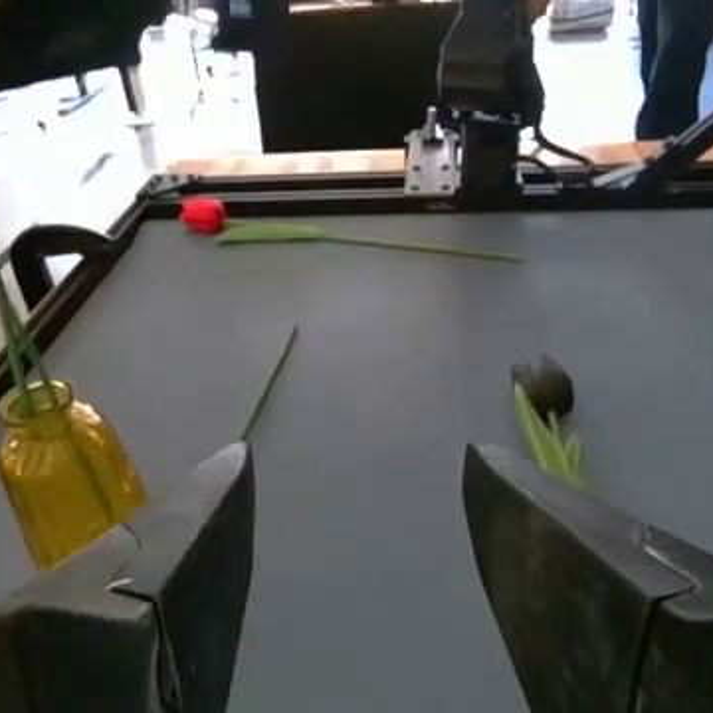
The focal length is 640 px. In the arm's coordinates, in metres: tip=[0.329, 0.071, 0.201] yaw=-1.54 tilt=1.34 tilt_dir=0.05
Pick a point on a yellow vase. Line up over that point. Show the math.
Yellow vase: pixel (66, 472)
Where the gripper would land: below the picture
Error right in the picture ~ -0.128 m
Error up in the picture ~ 0.135 m
Picture right, in the arm's axes = (cos(yaw), sin(yaw)) = (cos(-1.54), sin(-1.54)) = (0.031, -1.000)
Picture up, in the arm's axes = (-sin(yaw), cos(yaw)) = (1.000, 0.031)
Move = error right * picture right + error up * picture up = -0.128 * (0.031, -1.000) + 0.135 * (1.000, 0.031) = (0.131, 0.132) m
Goal = tip + move = (0.329, 0.071) + (0.131, 0.132) = (0.460, 0.203) m
Length of the move = sqrt(0.131**2 + 0.132**2) = 0.186 m
Lined up before moving (within 0.02 m)? 0.186 >= 0.02, so no
